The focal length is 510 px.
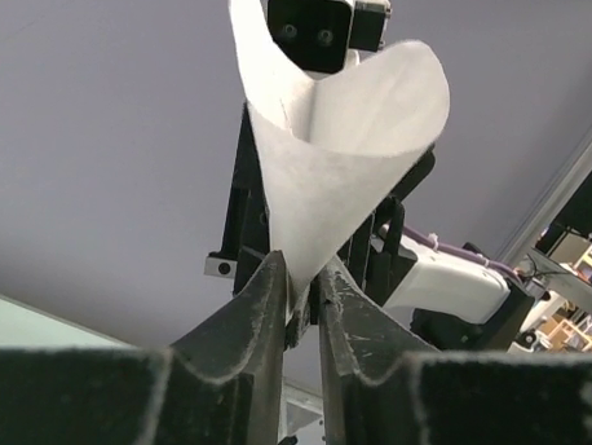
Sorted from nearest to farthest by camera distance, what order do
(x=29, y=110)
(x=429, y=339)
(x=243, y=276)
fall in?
(x=243, y=276) → (x=429, y=339) → (x=29, y=110)

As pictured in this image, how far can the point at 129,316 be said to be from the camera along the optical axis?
880 mm

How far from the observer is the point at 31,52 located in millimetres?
695

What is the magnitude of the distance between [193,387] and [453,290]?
453 mm

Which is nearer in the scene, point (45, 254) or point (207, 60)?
point (207, 60)

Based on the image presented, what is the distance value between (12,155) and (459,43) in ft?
2.24

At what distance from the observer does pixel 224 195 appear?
80.0cm

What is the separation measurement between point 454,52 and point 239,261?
0.61 metres

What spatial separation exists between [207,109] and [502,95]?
0.45 m

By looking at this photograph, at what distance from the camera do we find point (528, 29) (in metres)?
0.71

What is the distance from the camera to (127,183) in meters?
0.78

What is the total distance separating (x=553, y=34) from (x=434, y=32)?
18.1cm

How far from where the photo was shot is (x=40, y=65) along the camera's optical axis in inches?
27.65

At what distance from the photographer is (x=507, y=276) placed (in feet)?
1.72

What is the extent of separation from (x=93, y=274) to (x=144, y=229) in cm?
12.1

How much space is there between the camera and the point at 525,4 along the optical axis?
70.1 centimetres

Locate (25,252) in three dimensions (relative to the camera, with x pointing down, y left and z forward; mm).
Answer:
(48, 435, 819)

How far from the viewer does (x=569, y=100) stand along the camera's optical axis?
765 mm

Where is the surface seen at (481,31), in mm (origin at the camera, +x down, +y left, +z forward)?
(-277, -270, 713)

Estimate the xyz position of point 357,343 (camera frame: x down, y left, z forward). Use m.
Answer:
(0.020, -0.010, 0.082)

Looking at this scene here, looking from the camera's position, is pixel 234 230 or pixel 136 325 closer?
pixel 234 230

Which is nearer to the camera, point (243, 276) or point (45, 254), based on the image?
point (243, 276)

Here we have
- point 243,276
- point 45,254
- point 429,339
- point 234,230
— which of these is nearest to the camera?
point 243,276
